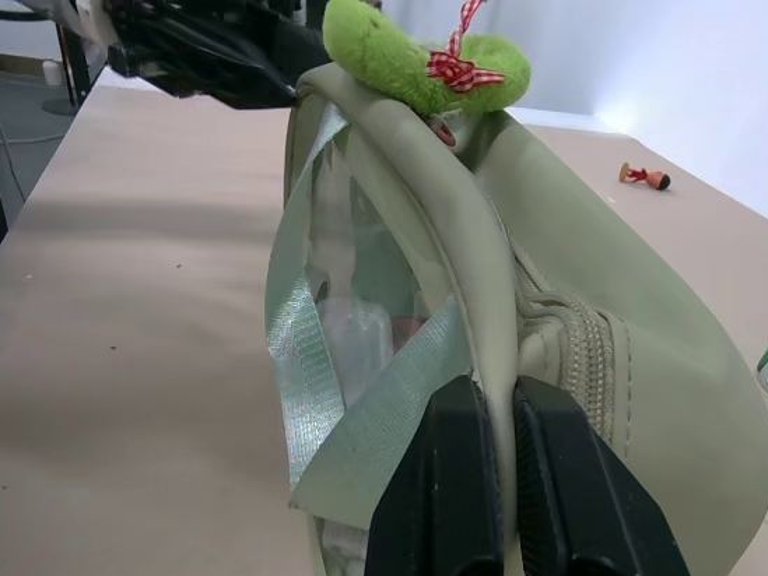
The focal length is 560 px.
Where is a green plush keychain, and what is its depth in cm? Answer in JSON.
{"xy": [480, 76], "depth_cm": 16.0}
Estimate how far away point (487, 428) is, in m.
0.078
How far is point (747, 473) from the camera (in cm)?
11.5
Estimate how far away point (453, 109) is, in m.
0.163
